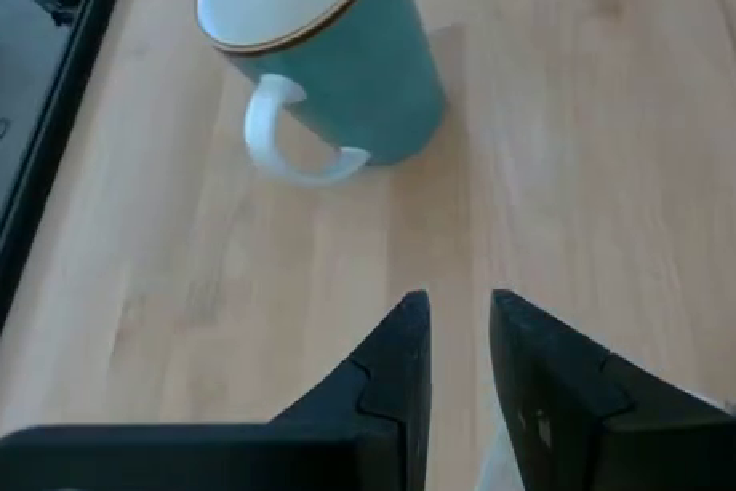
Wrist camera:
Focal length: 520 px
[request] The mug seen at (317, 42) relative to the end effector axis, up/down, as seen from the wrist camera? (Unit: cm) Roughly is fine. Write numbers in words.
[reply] Up five centimetres.
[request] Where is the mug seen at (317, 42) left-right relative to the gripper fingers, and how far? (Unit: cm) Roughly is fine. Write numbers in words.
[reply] Left five centimetres.
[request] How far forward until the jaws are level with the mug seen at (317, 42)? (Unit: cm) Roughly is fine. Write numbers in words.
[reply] Twelve centimetres.
